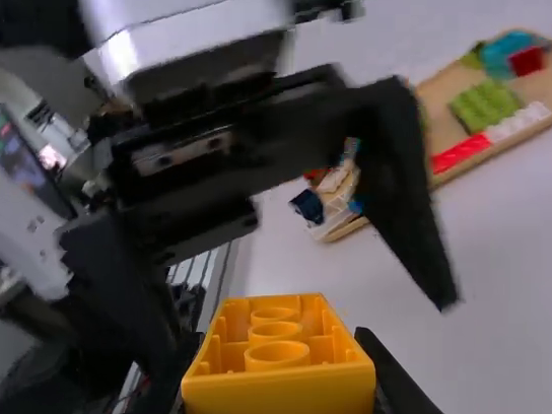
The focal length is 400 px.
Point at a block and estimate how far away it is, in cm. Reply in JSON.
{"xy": [277, 365], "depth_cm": 7.2}
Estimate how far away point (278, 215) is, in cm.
67.3
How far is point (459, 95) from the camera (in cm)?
52.2
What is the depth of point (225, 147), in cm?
15.8
